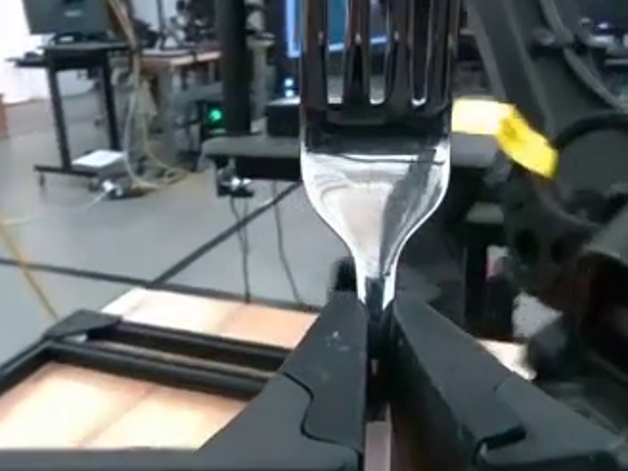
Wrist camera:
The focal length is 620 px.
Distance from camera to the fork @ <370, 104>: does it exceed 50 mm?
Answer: Yes.
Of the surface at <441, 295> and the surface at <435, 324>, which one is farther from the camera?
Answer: As for the surface at <435, 324> and the surface at <441, 295>, the farther away is the surface at <441, 295>.
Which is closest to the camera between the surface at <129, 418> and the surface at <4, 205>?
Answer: Comparing how far the surface at <129, 418> and the surface at <4, 205> are from the camera, the nearer is the surface at <129, 418>.
